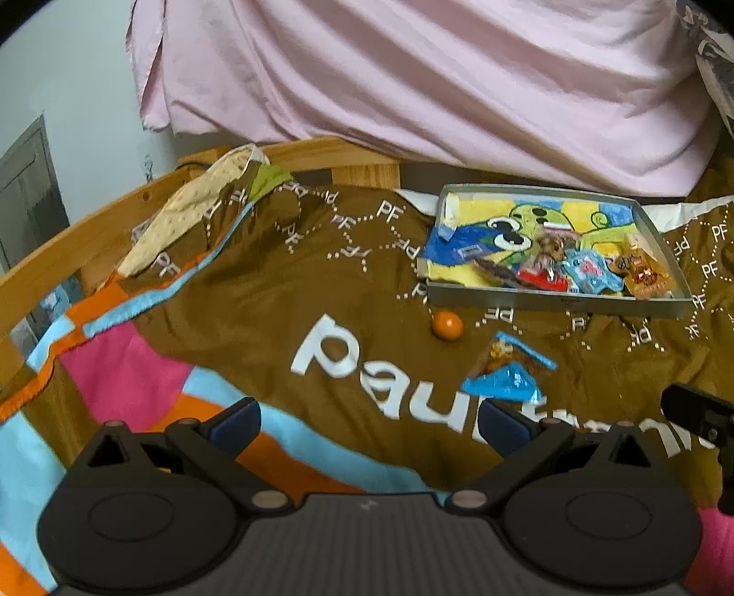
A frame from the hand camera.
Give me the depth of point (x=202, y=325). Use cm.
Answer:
Approx. 27.9 centimetres.
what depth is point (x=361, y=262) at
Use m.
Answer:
Approx. 0.388 metres.
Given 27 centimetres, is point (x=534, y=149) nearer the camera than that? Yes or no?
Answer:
No.
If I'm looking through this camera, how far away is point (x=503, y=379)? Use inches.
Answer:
Approx. 11.0 inches.
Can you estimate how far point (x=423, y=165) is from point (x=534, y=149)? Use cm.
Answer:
Approx. 19.1 centimetres.
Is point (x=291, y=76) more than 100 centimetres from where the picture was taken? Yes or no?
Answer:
No.
